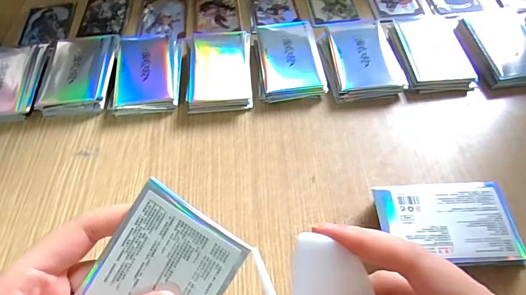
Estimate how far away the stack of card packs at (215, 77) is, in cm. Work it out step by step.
Edges: (219, 32), (219, 111)
Real size ≈ 8.3 cm
Apparent size = 111 - 32 = 79 px
Focal length ≈ 360 px
Depth = focal length · real size / apparent size = 360 · 8.3 / 79 = 37.8 cm
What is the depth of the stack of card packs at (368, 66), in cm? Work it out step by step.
Edges: (348, 22), (372, 98)
Real size ≈ 8.4 cm
Apparent size = √((372 - 348)² + (98 - 22)²) = 80 px
Depth = focal length · real size / apparent size = 360 · 8.4 / 80 = 37.8 cm
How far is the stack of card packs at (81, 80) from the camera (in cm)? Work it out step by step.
Edges: (34, 108), (118, 36)
Real size ≈ 11.7 cm
Apparent size = √((118 - 34)² + (108 - 36)²) = 111 px
Depth = focal length · real size / apparent size = 360 · 11.7 / 111 = 37.9 cm
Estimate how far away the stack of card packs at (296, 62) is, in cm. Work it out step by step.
Edges: (292, 22), (292, 99)
Real size ≈ 8.2 cm
Apparent size = 99 - 22 = 77 px
Depth = focal length · real size / apparent size = 360 · 8.2 / 77 = 38.3 cm
